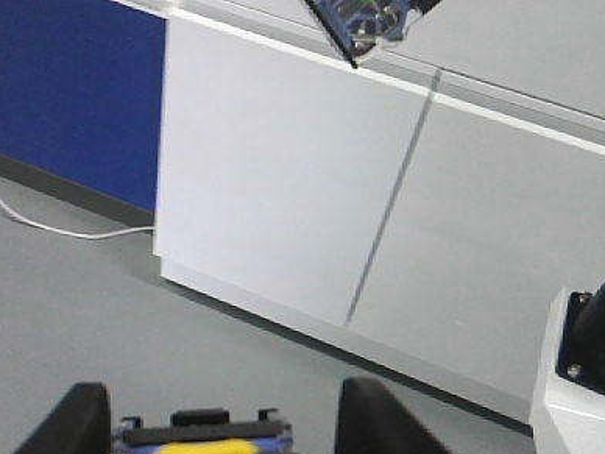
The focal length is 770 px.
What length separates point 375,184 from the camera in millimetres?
1101

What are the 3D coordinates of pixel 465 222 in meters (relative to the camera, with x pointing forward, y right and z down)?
(1.088, 0.221, -0.007)

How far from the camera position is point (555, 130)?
967 mm

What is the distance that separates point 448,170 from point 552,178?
0.127 m

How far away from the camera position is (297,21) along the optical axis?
971 mm

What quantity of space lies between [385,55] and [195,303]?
65.5cm

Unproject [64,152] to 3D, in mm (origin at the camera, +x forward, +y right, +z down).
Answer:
(1455, -459, -146)

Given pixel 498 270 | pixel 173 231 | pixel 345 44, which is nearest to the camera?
pixel 345 44

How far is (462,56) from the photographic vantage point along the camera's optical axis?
93.4 cm

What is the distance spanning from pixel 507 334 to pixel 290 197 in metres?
0.392

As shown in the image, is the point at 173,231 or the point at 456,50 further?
the point at 173,231

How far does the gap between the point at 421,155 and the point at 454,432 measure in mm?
618

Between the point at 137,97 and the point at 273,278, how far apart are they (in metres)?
0.383

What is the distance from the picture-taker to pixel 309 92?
103.2 cm

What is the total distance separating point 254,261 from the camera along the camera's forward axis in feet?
4.267

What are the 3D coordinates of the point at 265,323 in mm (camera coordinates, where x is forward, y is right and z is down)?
(1420, -68, 178)

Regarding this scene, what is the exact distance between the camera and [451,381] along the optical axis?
1386 mm

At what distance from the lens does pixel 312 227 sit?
1198 mm

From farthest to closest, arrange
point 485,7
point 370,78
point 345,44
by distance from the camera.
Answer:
point 370,78 > point 485,7 > point 345,44

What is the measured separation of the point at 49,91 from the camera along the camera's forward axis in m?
1.358

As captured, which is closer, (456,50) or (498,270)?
(456,50)

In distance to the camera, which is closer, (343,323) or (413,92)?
(413,92)

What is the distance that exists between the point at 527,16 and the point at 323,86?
26.1 cm
